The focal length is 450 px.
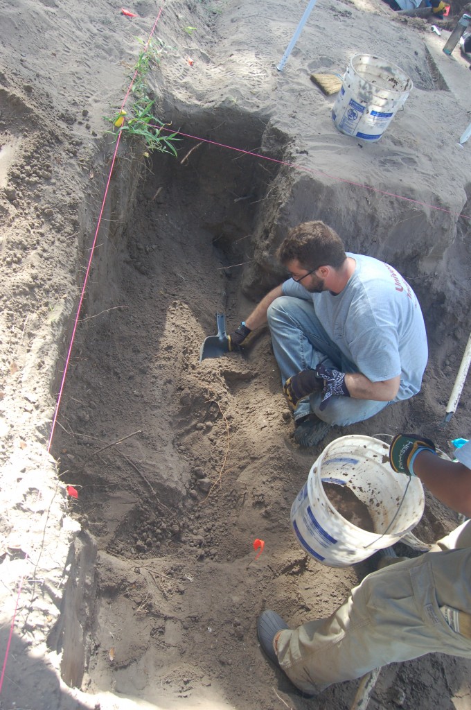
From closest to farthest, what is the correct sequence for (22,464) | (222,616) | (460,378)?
(22,464)
(222,616)
(460,378)

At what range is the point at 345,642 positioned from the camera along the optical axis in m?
1.65

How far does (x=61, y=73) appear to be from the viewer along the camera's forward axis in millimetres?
2592

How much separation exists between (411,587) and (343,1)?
19.5ft

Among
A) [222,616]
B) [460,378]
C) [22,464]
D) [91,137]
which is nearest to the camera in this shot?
[22,464]

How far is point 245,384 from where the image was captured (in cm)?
288

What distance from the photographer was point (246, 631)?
2.01m

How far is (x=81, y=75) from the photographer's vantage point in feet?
8.70

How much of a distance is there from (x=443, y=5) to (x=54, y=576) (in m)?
7.79

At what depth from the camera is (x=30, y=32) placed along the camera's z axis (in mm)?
2594

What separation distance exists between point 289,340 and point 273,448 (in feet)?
2.14

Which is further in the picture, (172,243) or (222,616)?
(172,243)

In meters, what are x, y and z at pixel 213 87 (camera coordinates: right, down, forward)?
(-0.16, -1.92, 3.25)

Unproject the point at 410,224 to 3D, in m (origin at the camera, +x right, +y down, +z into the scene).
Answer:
(1.18, -0.88, 3.05)

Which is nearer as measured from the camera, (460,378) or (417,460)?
(417,460)

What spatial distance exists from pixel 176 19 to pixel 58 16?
1.09 metres

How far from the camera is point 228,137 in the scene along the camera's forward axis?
3182 millimetres

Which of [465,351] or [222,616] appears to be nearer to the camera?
[222,616]

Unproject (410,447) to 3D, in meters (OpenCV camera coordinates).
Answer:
(0.66, 0.35, 1.70)

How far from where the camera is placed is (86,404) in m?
2.26

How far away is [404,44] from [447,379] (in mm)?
3815

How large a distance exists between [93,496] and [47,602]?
0.83 metres

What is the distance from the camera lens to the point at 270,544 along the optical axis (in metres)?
2.21
